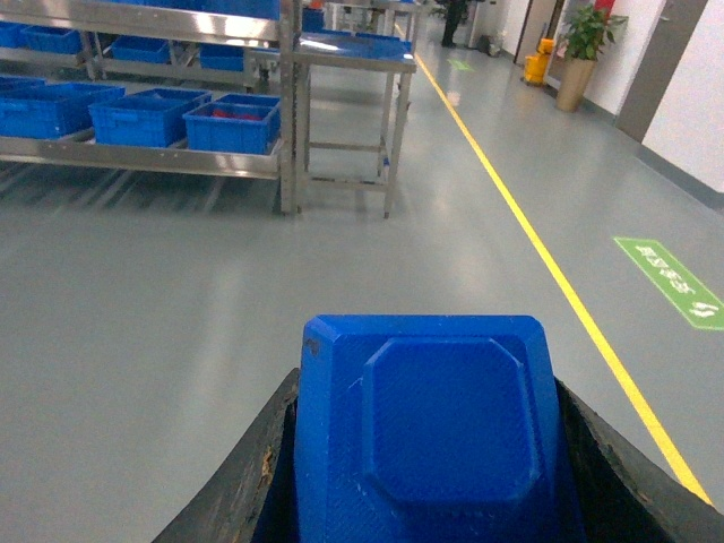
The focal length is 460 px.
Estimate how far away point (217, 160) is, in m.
2.01
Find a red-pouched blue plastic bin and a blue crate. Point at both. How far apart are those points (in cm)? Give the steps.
Red-pouched blue plastic bin: at (141, 121), depth ≈ 196.7 cm
Blue crate: at (209, 132), depth ≈ 196.6 cm
Offset across the image ≈ 29.9 cm
Depth offset = 196.7 − 196.6 = 0.1 cm
Total distance = √(offset across the image² + depth offset²) = √(29.9² + 0.1²) = 29.9 cm
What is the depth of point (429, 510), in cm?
6.8
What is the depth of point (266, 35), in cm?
173.6
